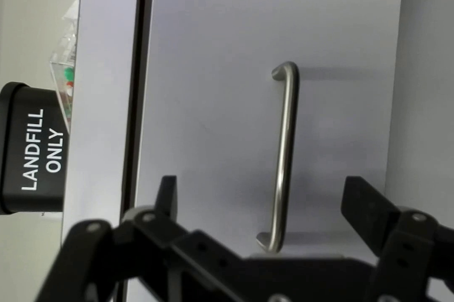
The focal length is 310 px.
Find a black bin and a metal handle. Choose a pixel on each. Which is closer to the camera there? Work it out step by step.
Black bin: pixel (29, 160), depth: about 42.2 cm
Metal handle: pixel (289, 76), depth: about 15.9 cm
Comparison: 15.9 < 42.2
Answer: metal handle
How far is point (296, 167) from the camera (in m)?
0.19
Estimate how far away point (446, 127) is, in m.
0.25
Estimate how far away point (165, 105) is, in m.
0.18
